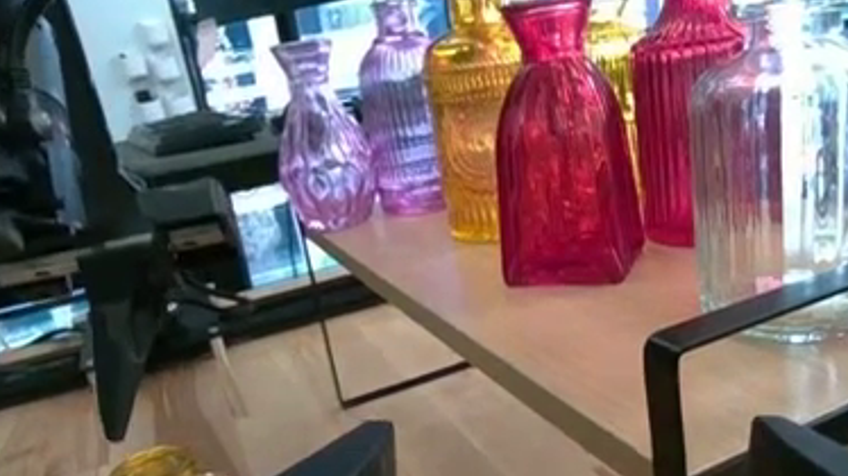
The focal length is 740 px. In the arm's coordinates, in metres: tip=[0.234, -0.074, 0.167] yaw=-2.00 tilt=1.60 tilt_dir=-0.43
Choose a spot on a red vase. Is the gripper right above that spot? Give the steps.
Red vase: pixel (570, 223)
Going straight down, the gripper lands: below the picture
Error right in the picture ≈ 0.013 m
Error up in the picture ≈ 0.195 m
Picture right, in the arm's axes = (cos(yaw), sin(yaw)) = (cos(-2.00), sin(-2.00)) = (-0.416, -0.909)
Picture up, in the arm's axes = (-sin(yaw), cos(yaw)) = (0.909, -0.416)
Move = error right · picture right + error up · picture up = 0.013 · (-0.416, -0.909) + 0.195 · (0.909, -0.416) = (0.172, -0.093) m
New position = tip + move = (0.234, -0.074) + (0.172, -0.093) = (0.406, -0.167) m
Length of the move = √(0.172² + (-0.093)²) = 0.196 m
Lined up (within 0.02 m)? 0.196 ≥ 0.02, so no
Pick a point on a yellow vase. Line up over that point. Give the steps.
Yellow vase: pixel (475, 57)
Going straight down, the gripper lands: below the picture
Error right in the picture ≈ -0.018 m
Error up in the picture ≈ 0.283 m
Picture right, in the arm's axes = (cos(yaw), sin(yaw)) = (cos(-2.00), sin(-2.00)) = (-0.416, -0.909)
Picture up, in the arm's axes = (-sin(yaw), cos(yaw)) = (0.909, -0.416)
Move = error right · picture right + error up · picture up = -0.018 · (-0.416, -0.909) + 0.283 · (0.909, -0.416) = (0.265, -0.101) m
New position = tip + move = (0.234, -0.074) + (0.265, -0.101) = (0.499, -0.175) m
Length of the move = √(0.265² + (-0.101)²) = 0.284 m
Lined up before the move (within 0.02 m)? 0.284 ≥ 0.02, so no
